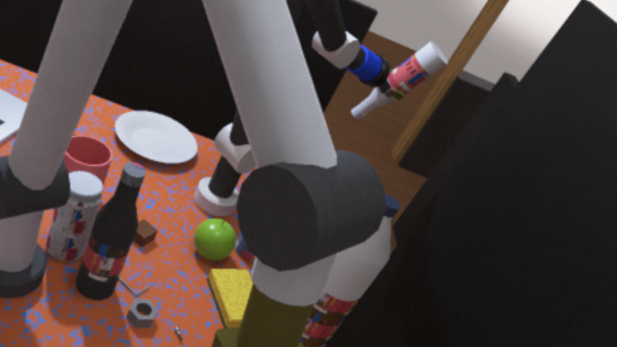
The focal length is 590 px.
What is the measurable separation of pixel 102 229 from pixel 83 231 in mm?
92

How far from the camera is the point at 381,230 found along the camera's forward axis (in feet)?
2.685

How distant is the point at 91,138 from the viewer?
0.992 metres

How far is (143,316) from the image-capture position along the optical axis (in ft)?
2.759

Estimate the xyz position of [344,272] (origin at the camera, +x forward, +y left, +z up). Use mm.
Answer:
(832, -49, -138)

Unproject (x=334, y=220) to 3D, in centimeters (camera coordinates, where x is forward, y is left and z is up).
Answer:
(41.3, -1.7, -3.3)

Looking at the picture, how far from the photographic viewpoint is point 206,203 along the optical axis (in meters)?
1.115

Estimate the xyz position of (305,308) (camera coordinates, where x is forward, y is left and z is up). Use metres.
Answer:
(0.464, 0.002, -0.106)

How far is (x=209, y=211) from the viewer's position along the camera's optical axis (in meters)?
1.122

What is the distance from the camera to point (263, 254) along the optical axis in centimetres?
43.4

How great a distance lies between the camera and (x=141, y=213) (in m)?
1.044

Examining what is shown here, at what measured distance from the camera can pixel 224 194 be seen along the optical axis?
1123 millimetres

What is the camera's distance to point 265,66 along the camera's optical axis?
0.426m

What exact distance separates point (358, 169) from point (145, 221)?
0.637 metres
